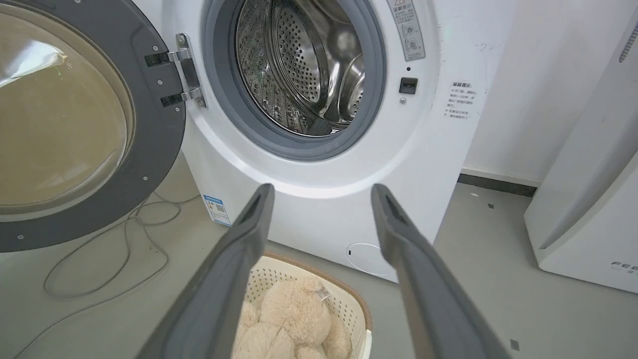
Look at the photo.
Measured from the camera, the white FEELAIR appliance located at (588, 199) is 49 cm away.
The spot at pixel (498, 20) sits 25 cm from the camera.
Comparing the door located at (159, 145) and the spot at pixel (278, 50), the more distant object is the spot at pixel (278, 50).
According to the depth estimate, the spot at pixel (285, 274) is 51 cm from the camera.
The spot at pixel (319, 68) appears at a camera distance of 76 cm.
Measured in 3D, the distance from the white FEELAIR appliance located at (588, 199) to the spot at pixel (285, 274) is 66 cm.
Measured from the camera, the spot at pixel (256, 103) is 57 cm away.
